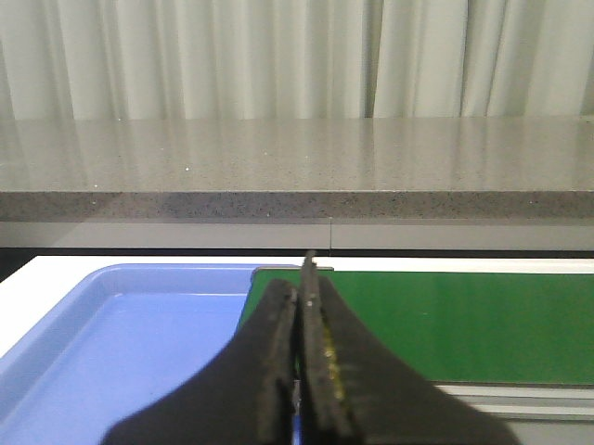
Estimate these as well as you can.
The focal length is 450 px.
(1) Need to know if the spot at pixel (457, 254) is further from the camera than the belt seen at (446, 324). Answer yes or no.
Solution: Yes
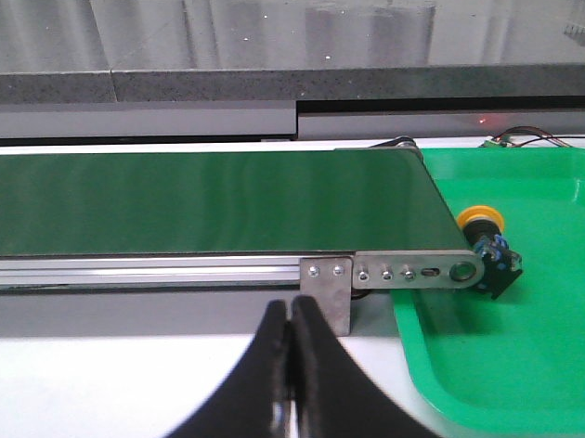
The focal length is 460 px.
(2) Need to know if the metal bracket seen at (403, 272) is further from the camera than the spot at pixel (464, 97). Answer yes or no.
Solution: No
